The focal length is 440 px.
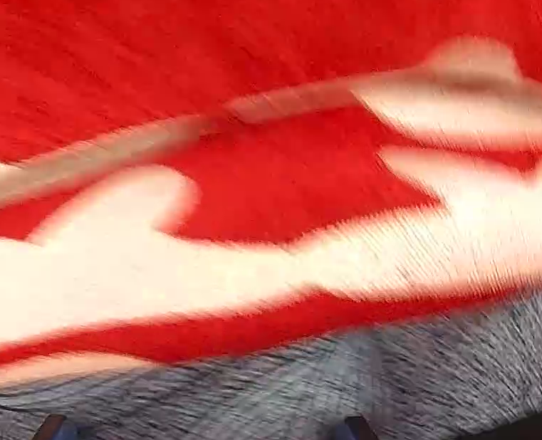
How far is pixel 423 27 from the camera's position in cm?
11.2

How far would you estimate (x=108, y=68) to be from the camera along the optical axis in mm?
110

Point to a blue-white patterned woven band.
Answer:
(271, 411)

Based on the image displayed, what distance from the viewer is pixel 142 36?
0.104 m

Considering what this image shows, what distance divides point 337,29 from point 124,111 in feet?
0.215

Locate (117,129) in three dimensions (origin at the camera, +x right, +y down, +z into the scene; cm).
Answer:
(-4.7, -3.0, 13.1)

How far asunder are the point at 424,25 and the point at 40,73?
10.6 centimetres

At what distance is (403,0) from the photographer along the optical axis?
104 millimetres

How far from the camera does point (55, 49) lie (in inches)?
3.92

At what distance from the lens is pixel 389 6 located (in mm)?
106

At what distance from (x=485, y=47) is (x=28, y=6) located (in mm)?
127

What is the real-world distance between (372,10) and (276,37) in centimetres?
2.7

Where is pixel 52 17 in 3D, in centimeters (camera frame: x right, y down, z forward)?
(-5.0, -5.3, 9.1)

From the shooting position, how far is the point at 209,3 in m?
0.099

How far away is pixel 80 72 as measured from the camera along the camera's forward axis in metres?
0.108
